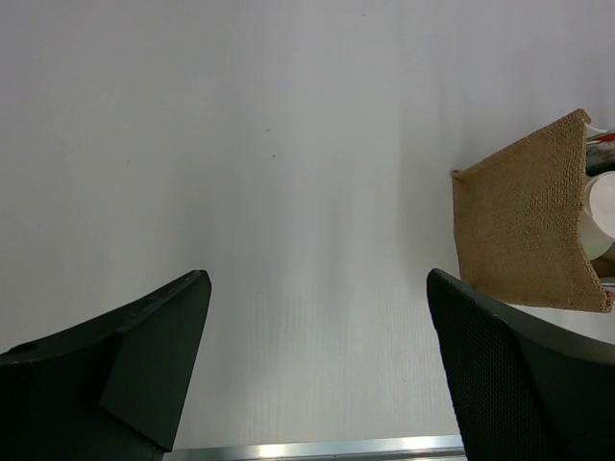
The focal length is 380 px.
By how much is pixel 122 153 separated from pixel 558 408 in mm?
385

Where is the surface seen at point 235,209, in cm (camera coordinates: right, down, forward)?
(-7.4, -2.1, 36.5)

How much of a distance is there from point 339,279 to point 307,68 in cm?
22.4

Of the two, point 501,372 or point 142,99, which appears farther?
point 142,99

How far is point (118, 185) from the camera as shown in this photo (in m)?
0.353

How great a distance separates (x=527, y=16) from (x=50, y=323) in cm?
60.5

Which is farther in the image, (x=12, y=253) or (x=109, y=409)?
(x=12, y=253)

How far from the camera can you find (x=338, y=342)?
361 mm

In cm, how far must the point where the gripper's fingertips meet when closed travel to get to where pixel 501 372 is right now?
7.7

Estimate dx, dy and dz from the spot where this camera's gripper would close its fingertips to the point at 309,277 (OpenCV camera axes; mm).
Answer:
(-3, 25, 216)

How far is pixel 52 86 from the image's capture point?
1.174 ft

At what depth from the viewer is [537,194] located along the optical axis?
0.276 metres

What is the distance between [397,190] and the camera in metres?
0.390

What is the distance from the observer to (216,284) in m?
0.353

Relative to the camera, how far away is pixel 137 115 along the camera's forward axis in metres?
0.365

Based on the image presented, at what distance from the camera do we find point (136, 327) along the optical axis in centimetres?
9.5

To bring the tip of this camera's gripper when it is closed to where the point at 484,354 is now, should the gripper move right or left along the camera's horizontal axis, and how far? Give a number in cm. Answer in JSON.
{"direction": "right", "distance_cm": 4.3}

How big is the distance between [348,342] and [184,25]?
0.362 meters

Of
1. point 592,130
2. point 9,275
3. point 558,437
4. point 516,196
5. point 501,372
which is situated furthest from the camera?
point 9,275

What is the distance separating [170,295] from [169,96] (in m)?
0.314

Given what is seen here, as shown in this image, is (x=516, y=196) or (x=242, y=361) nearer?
(x=516, y=196)

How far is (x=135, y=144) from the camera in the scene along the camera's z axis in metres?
0.361

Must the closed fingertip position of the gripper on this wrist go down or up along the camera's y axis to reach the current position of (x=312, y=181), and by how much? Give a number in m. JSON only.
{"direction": "up", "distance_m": 0.069}

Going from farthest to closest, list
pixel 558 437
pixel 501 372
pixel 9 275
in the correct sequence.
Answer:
1. pixel 9 275
2. pixel 501 372
3. pixel 558 437

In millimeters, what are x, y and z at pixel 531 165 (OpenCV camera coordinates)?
(172, -51, 292)

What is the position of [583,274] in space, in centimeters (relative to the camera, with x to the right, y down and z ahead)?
(17.5, 2.8, 24.0)

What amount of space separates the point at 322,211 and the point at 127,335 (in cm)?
29.5
